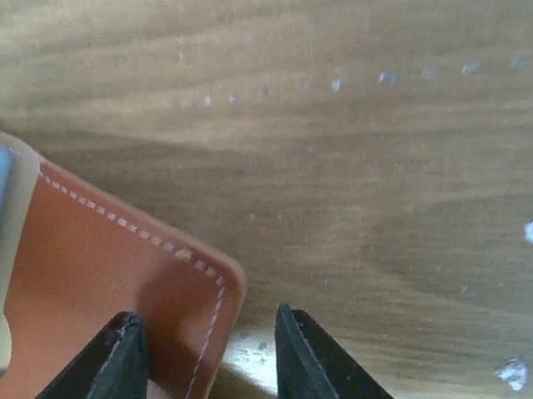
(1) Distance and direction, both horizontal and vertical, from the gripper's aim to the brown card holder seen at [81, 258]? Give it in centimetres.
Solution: left by 3.1, up by 0.6
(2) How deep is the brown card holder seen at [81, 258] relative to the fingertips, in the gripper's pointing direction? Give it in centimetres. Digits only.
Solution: 2.0
